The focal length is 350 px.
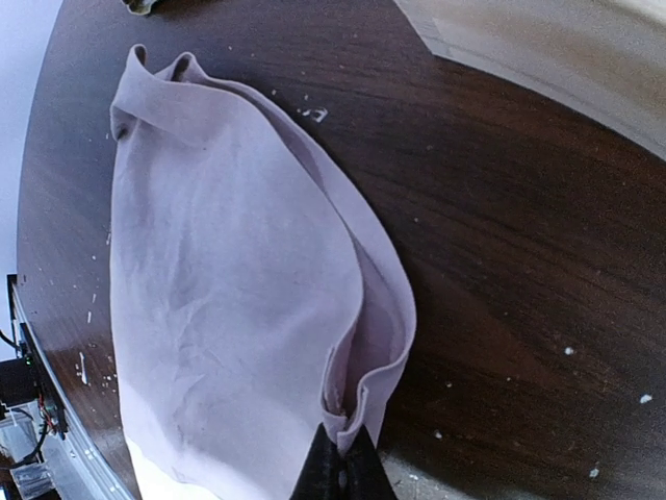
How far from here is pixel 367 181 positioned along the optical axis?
0.325 ft

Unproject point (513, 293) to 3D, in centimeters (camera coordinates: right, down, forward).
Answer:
(4.4, 1.1, 8.0)

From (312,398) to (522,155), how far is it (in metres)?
0.095

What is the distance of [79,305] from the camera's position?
0.738 feet

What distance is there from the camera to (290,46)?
11.1 cm

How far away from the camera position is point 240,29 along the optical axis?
0.123 m

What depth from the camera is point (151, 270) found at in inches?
5.78

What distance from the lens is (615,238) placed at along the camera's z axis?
0.218 feet

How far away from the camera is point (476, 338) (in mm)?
85

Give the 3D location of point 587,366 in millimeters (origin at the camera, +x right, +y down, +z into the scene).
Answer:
(63, 30, 70)

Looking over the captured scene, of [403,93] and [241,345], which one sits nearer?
[403,93]

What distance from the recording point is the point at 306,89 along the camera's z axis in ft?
0.355

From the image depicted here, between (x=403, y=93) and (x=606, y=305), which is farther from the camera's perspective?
(x=403, y=93)

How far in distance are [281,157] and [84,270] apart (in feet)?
0.660

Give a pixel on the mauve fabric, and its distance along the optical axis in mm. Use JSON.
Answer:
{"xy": [230, 314], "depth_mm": 124}

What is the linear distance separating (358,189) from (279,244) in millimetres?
31

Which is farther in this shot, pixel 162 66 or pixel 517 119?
pixel 162 66
